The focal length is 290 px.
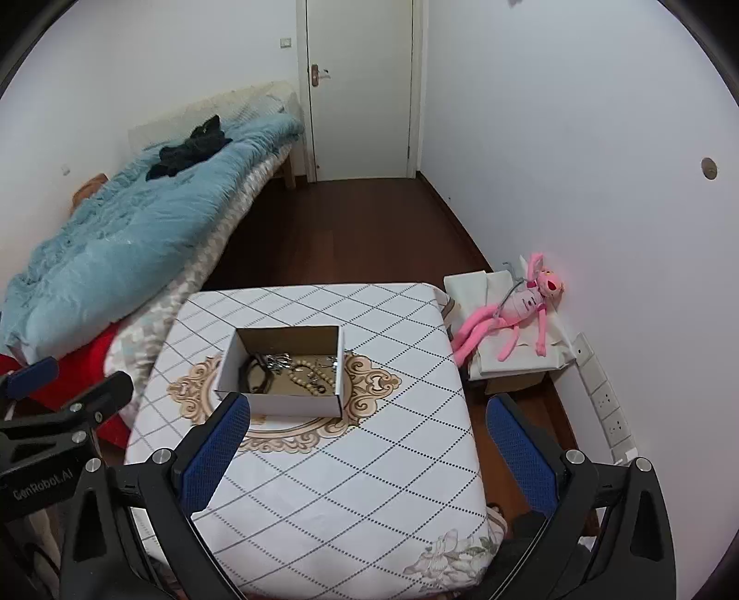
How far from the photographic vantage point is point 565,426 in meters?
0.704

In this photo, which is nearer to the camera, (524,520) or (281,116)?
(524,520)

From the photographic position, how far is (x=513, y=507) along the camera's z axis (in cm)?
60.7

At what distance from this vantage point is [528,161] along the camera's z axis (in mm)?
785

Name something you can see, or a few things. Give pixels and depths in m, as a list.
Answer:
- pink plush toy [517, 309]: 0.807 m

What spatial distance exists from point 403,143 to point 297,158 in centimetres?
87.2

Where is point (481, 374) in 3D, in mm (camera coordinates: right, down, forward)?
(314, 166, 723)

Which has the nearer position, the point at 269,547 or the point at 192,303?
the point at 269,547

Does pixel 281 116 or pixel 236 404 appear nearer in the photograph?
pixel 236 404

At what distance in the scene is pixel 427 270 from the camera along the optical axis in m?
1.352

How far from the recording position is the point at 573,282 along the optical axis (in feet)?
2.229

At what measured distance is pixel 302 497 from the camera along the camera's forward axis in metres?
0.310

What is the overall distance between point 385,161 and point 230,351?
220.7 centimetres

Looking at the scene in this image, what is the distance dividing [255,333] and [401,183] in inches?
83.32

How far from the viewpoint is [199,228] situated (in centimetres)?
65.7

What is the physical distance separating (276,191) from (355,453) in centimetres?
223.8

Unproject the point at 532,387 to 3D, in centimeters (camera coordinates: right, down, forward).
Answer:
(59.2, 26.4, 87.3)

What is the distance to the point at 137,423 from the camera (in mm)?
353
